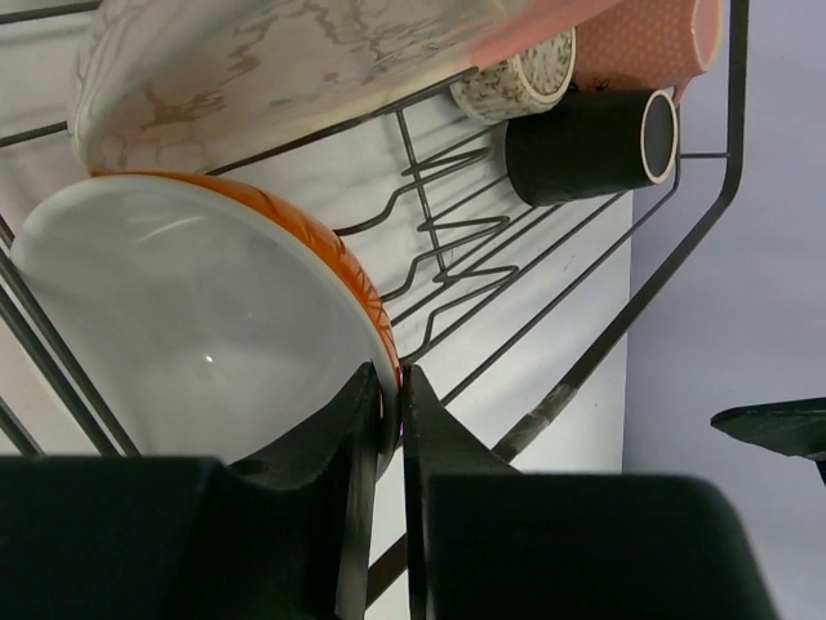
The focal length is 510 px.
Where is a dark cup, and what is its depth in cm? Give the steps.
Position in the image: (603, 142)
Endpoints: (506, 158), (677, 128)
Size in pixels = √((677 − 506)² + (158 − 128)²) = 174 px
Real size ≈ 9.6 cm
Depth = focal length × real size / size in pixels = 510 × 9.6 / 174 = 28.1 cm
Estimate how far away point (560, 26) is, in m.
0.219
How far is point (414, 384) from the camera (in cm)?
12.2
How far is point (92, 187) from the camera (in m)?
0.111
